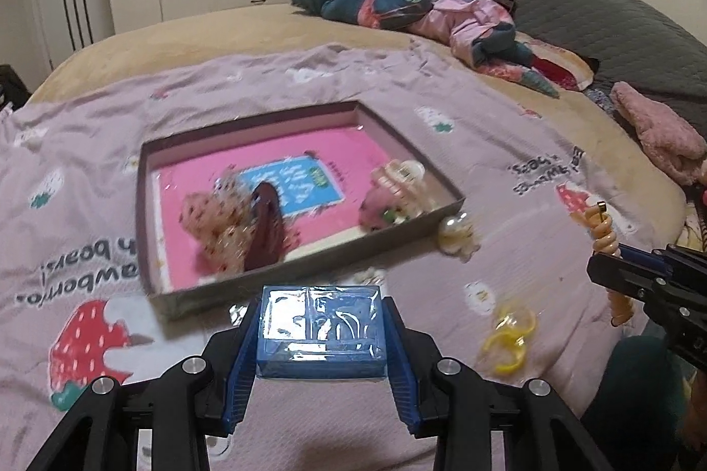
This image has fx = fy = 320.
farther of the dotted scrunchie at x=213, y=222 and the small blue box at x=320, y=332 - The dotted scrunchie.
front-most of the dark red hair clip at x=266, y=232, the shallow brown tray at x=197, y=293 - The shallow brown tray.
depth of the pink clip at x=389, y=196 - 12 inches.
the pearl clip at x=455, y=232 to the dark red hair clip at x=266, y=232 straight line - 7 inches.
